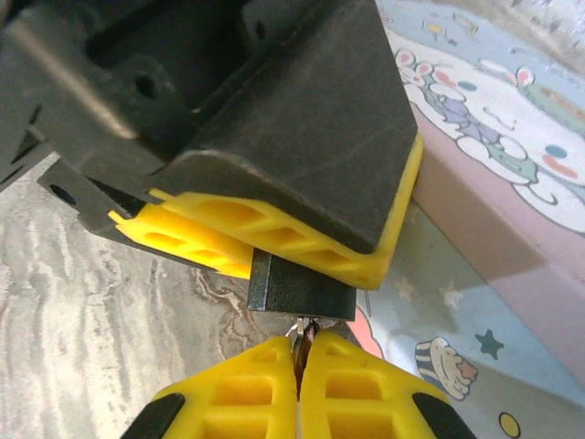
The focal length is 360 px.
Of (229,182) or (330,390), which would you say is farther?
(330,390)

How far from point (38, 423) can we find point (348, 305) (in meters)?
0.11

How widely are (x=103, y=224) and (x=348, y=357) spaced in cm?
6.0

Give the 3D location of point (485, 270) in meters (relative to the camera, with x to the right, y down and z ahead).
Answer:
(0.044, 0.011, 0.081)

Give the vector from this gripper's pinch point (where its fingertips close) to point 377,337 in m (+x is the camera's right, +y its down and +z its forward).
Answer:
(0.028, 0.005, 0.030)

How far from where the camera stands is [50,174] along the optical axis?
67mm

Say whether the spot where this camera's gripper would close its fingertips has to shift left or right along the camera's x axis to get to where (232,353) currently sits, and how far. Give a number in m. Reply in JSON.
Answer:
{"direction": "left", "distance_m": 0.025}

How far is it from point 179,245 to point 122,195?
0.061ft

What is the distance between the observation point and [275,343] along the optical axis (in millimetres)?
85

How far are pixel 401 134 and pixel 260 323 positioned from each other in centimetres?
10.5

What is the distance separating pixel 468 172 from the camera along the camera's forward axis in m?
0.08

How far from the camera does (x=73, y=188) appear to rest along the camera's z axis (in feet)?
0.22

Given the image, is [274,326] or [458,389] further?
[274,326]

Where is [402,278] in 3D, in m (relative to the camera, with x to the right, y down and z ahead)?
(0.032, 0.017, 0.105)

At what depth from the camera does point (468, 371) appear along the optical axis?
9.3 centimetres

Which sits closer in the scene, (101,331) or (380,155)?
(380,155)

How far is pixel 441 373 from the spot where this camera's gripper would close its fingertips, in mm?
43

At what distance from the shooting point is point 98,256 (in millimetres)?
153

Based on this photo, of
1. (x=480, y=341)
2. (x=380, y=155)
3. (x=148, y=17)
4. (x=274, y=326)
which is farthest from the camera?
(x=274, y=326)

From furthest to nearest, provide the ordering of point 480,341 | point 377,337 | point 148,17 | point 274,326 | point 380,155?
point 274,326 > point 377,337 > point 480,341 > point 380,155 > point 148,17

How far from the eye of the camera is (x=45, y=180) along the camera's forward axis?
0.232ft

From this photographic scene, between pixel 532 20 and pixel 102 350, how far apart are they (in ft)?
1.66

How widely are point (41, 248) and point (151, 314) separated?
0.06 m

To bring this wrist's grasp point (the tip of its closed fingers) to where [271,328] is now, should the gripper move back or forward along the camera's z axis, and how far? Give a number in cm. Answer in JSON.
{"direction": "forward", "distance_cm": 5.7}

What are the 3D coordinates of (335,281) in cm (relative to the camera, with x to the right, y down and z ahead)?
(1.0, 1.5, 8.7)

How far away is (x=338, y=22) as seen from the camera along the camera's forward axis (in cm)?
6.3

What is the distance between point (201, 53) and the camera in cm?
4.8
